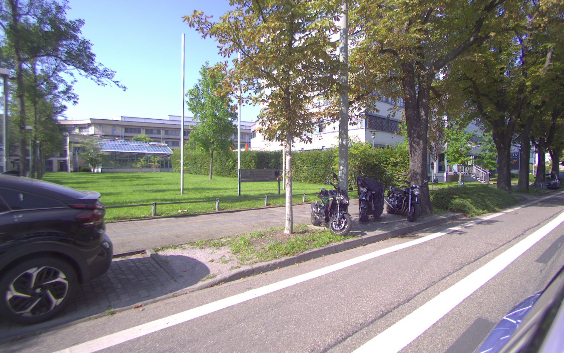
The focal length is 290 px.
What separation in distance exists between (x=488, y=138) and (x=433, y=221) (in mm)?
40420

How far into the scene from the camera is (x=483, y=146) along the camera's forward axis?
132 ft

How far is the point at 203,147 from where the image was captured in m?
27.0

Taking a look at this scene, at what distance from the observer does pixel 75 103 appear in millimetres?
14865

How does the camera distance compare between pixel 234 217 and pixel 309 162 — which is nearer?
pixel 234 217

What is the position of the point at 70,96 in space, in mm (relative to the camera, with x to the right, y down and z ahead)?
(-10626, -3787, 14917)

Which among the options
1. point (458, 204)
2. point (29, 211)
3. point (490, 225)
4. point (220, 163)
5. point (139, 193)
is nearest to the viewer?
point (29, 211)

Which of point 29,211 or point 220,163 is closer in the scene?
point 29,211

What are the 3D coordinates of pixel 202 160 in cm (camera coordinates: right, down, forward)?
(-1113, -178, 4310)

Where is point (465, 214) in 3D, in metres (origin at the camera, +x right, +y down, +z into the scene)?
(6.84, 1.44, 10.65)

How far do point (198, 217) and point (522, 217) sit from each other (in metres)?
10.5

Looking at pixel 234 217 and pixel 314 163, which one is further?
pixel 314 163

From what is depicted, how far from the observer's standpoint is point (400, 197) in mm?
9524

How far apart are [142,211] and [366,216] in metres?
6.89

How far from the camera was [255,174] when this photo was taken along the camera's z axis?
1524 centimetres

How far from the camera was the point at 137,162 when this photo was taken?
147 ft

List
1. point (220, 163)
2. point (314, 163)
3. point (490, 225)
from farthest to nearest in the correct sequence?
point (220, 163)
point (314, 163)
point (490, 225)

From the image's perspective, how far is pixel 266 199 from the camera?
11.5m

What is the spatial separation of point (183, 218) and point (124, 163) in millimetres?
52954

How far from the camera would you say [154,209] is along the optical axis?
8714 mm

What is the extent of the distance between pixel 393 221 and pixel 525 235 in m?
3.00

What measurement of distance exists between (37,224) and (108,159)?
2068 inches

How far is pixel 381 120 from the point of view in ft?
102
